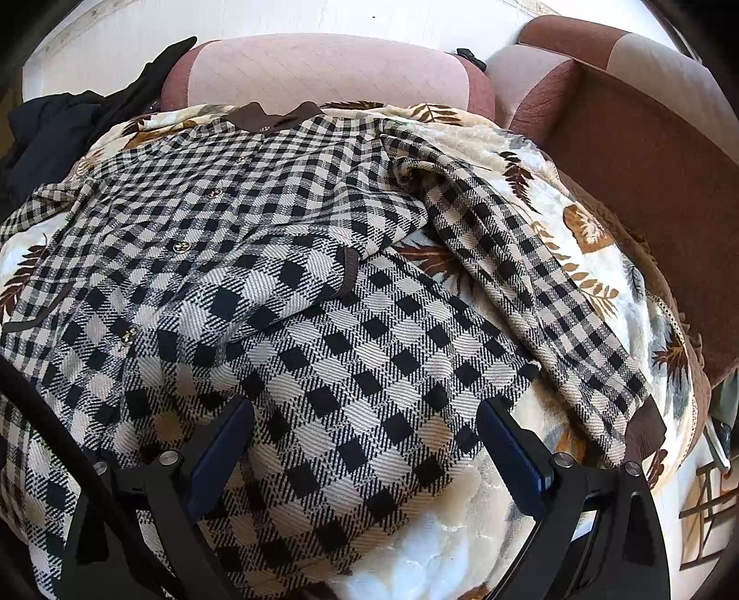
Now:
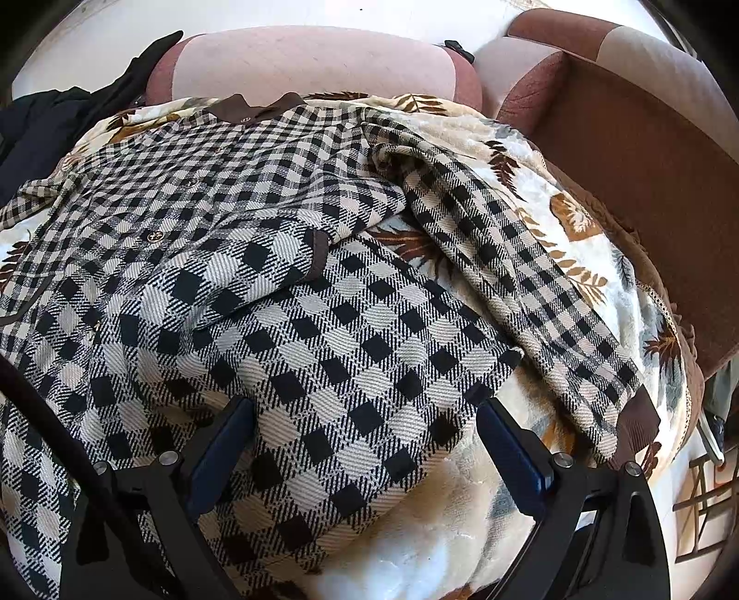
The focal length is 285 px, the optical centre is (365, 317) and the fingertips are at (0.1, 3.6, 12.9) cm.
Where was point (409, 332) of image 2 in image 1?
[435, 347]
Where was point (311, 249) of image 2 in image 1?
[343, 267]
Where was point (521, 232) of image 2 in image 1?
[537, 247]
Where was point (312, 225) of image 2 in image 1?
[343, 242]
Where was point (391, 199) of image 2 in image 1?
[414, 215]
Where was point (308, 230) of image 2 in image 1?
[339, 248]
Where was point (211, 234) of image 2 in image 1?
[244, 249]
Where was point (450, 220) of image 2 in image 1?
[471, 237]
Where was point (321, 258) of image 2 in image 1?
[352, 275]
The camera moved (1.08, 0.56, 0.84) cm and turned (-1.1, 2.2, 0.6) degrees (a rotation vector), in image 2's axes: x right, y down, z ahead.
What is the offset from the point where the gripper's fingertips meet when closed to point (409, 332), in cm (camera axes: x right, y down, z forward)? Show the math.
In image 1: (435, 347)
Lens distortion: too large to triangulate
Depth by eye ≈ 15.6 cm
Right of the camera = (x − centre x) × depth / focal length = (409 − 365) × 15.6 / 285 = 2.4 cm
Down from the camera = (y − centre y) × depth / focal length = (332 − 317) × 15.6 / 285 = 0.8 cm
Offset = (right, down, depth) − fingertips = (2.4, 0.8, 15.6) − (0.1, 3.6, 12.9) = (2.3, -2.8, 2.7) cm
Would the fingertips close on that exact spot? no
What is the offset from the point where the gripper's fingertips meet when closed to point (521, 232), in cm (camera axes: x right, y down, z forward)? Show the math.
In image 1: (537, 247)
Lens distortion: too large to triangulate
Depth by eye ≈ 23.0 cm
Right of the camera ≈ 14.7 cm
Down from the camera ≈ -8.0 cm
Offset = (right, down, depth) − fingertips = (14.7, -8.0, 23.0) − (0.1, 3.6, 12.9) = (14.6, -11.6, 10.1) cm
Would the fingertips close on that exact spot? no
